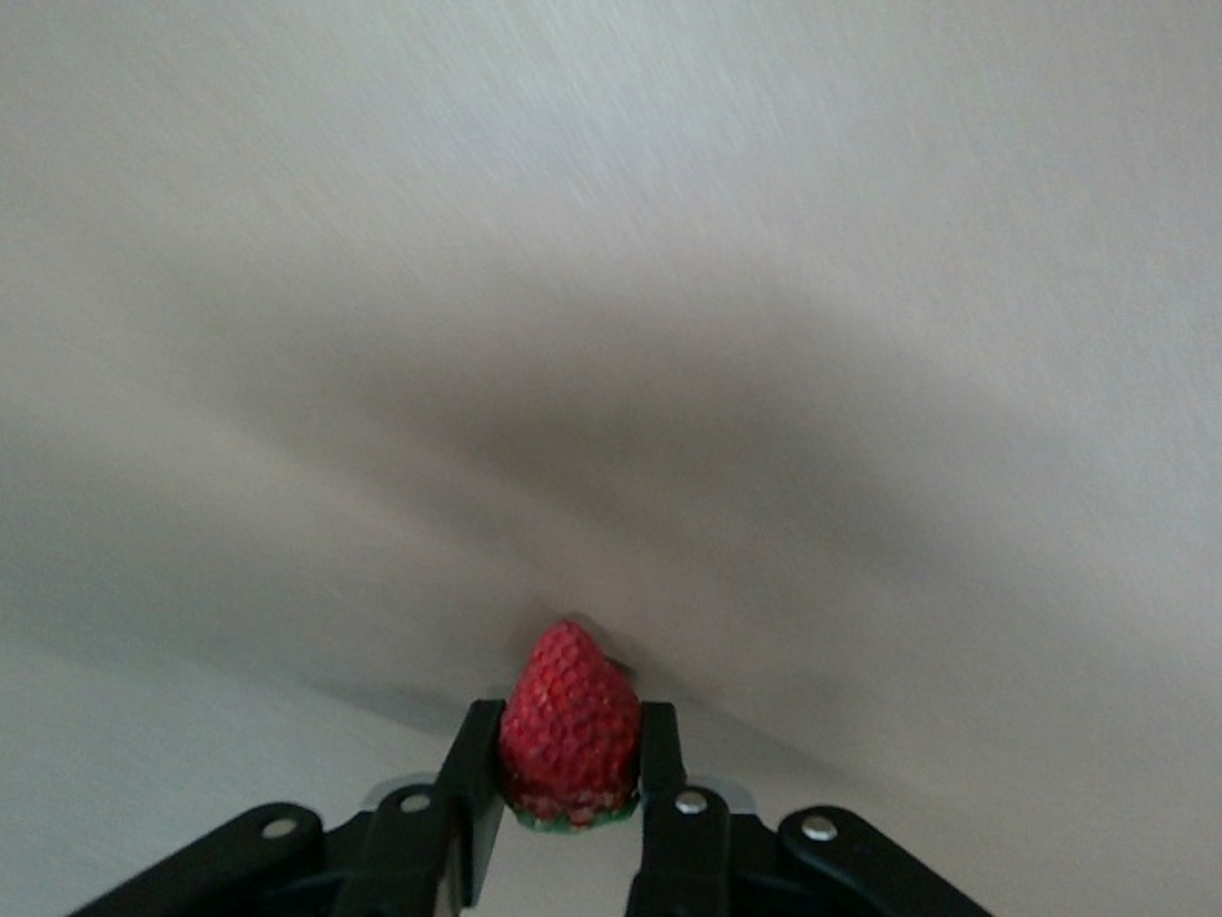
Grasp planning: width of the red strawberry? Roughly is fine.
28 millimeters
